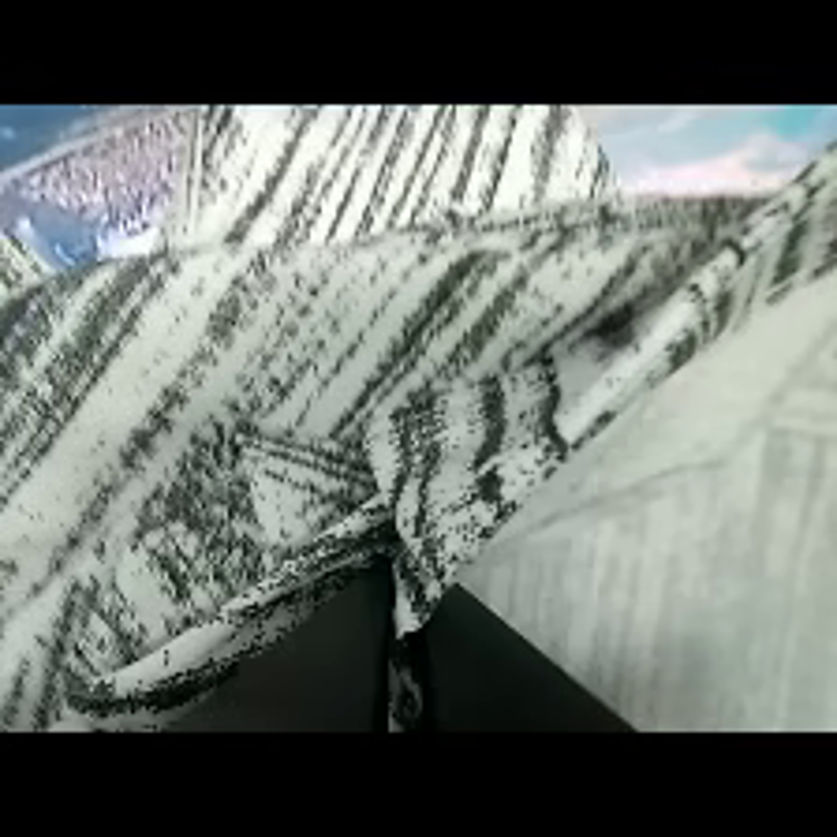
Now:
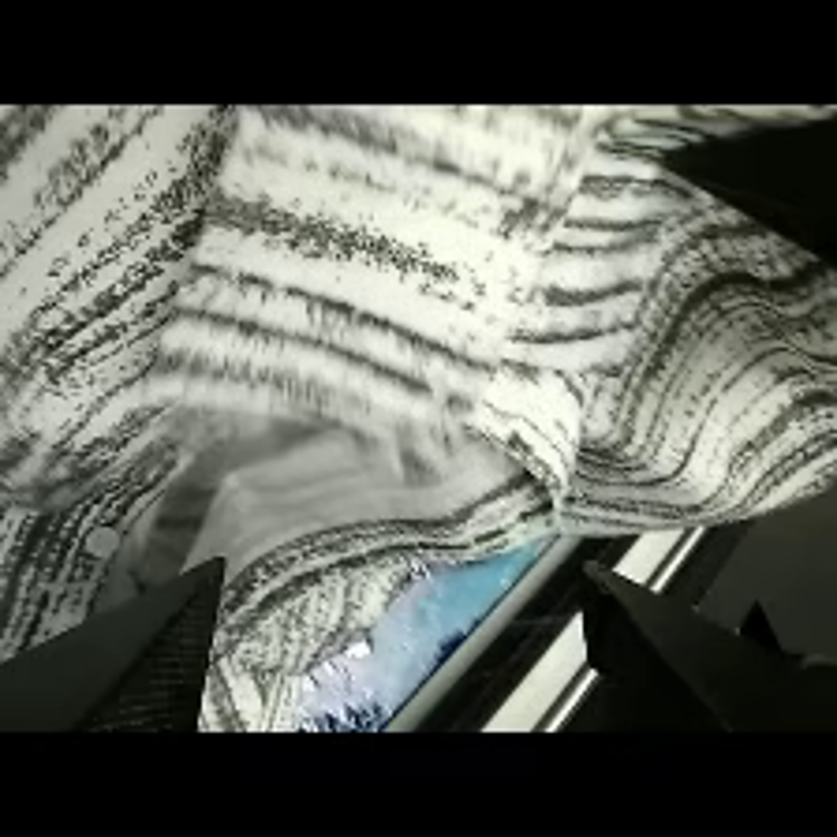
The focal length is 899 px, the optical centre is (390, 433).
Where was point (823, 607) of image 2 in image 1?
out of view
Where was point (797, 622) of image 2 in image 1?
out of view
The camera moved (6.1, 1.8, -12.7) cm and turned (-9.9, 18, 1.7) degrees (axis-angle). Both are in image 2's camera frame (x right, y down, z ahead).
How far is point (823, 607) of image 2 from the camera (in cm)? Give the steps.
In image 1: out of view, so can't triangulate
Estimated depth ≈ 68.9 cm
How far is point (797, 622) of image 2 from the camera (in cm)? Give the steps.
In image 1: out of view, so can't triangulate
Estimated depth ≈ 66.2 cm
